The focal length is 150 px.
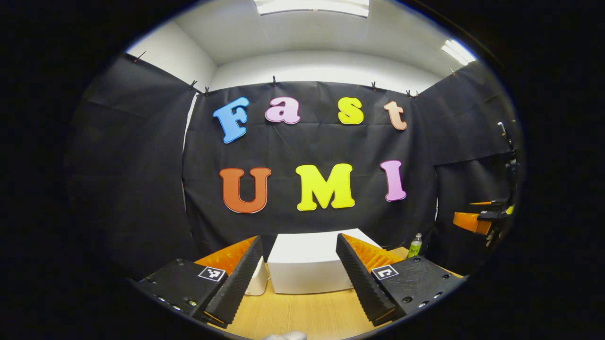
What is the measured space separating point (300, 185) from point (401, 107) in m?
1.080

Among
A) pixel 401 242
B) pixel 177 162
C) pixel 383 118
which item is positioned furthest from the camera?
pixel 383 118

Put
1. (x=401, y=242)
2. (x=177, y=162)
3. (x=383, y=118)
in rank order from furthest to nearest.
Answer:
(x=383, y=118) → (x=401, y=242) → (x=177, y=162)

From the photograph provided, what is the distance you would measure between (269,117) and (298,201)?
581 mm

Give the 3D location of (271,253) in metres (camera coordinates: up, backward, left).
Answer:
(-0.309, -0.434, 0.101)

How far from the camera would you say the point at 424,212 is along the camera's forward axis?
733mm

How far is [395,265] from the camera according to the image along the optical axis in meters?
0.062

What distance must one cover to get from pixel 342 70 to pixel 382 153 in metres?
0.848

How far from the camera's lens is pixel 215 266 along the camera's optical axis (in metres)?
0.074

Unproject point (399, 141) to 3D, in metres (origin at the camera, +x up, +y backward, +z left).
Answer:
(0.243, -0.864, -0.677)

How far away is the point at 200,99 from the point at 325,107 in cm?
90.1

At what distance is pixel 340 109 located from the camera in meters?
0.889

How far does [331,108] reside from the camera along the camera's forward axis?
0.885 metres

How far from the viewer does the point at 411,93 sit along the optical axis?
3.298 feet

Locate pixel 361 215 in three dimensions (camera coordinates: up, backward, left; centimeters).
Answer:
(-28.3, -79.9, -35.1)

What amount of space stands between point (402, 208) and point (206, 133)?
4.447ft

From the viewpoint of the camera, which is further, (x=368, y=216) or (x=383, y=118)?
(x=383, y=118)

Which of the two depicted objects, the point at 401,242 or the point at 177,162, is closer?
the point at 177,162

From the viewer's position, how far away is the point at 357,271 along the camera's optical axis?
7.8 centimetres

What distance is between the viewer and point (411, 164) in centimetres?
82.6

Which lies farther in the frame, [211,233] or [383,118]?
[383,118]

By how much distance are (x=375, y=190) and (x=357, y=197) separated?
12.6 centimetres

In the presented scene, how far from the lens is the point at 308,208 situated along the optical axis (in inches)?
31.63
